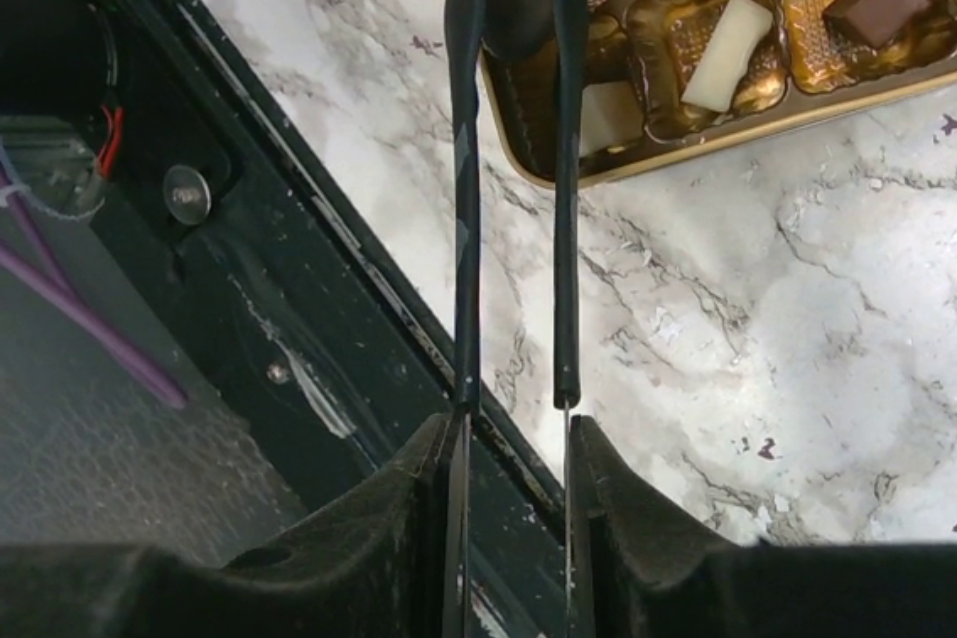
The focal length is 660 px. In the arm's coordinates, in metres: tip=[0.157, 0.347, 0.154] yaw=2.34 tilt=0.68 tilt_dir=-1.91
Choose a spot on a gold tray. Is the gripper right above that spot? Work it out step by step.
Gold tray: at (654, 16)
Going straight down, the gripper lands at: (647, 302)
Error right in the image ≈ 0.009 m
Error up in the image ≈ 0.103 m
Image right, in the arm's axes = (cos(yaw), sin(yaw)) = (cos(2.34), sin(2.34)) = (-0.696, 0.718)
Image up, in the arm's axes = (-sin(yaw), cos(yaw)) = (-0.718, -0.696)
Move = error right · image right + error up · image up = 0.009 · (-0.696, 0.718) + 0.103 · (-0.718, -0.696) = (-0.080, -0.065) m
New position = tip + move = (0.157, 0.347) + (-0.080, -0.065) = (0.077, 0.282) m
Distance to move = √((-0.080)² + (-0.065)²) = 0.103 m
Lined up (within 0.02 m)? 0.103 ≥ 0.02, so no
